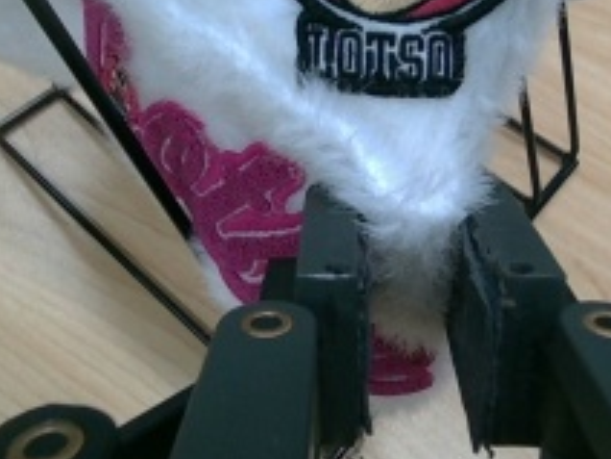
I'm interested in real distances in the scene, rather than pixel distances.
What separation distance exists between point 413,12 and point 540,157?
0.20 meters

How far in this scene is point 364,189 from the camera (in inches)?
3.64

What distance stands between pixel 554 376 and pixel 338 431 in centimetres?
2.7

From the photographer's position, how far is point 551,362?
0.07 metres

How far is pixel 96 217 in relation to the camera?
250mm

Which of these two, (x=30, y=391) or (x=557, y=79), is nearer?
(x=30, y=391)

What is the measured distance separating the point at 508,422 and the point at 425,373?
2.7cm

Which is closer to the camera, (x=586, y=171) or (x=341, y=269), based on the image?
(x=341, y=269)

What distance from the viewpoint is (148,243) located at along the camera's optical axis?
0.24 m

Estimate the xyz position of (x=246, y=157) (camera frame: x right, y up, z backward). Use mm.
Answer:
(-9, 12, -99)

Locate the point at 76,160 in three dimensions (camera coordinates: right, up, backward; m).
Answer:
(-0.093, 0.029, -0.262)

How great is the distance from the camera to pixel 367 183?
0.304 feet

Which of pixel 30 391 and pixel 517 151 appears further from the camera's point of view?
pixel 517 151

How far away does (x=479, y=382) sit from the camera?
0.08 meters

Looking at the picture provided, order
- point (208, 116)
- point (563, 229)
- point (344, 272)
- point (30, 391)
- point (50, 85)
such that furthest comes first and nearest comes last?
point (50, 85) > point (563, 229) > point (30, 391) > point (208, 116) > point (344, 272)

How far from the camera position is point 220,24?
9.0cm

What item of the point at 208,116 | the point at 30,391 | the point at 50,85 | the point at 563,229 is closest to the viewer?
the point at 208,116

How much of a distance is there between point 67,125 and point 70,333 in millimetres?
92

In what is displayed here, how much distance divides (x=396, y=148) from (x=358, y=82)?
11mm

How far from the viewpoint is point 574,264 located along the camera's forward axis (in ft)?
0.79

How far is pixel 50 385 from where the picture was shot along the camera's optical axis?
221 millimetres

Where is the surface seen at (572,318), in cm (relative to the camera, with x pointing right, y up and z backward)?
(3.0, -1.0, -6.9)

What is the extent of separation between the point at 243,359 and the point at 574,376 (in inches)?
1.34
